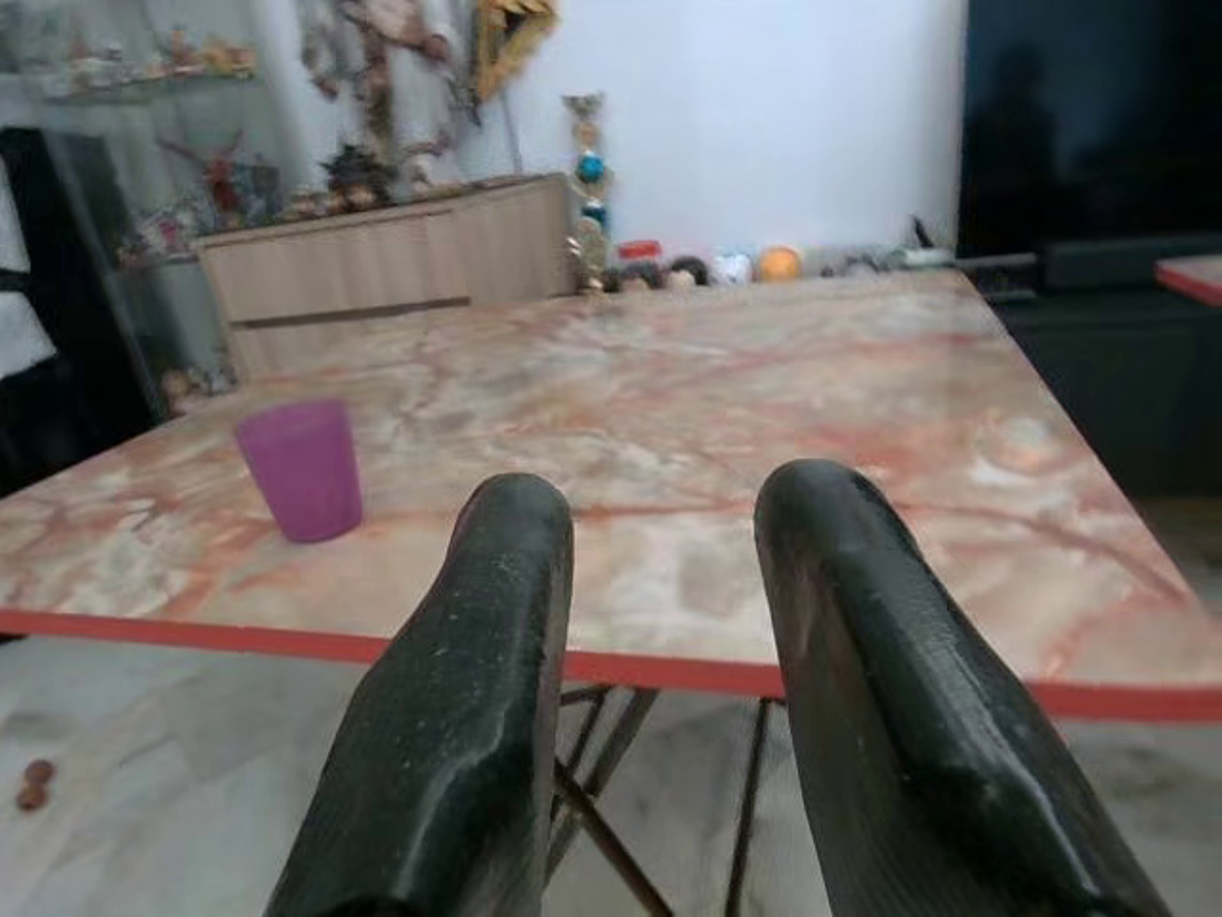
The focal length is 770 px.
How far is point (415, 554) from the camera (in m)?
0.478
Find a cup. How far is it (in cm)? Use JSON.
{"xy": [302, 470], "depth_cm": 48.4}
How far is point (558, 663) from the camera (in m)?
0.076
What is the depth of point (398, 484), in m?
0.587
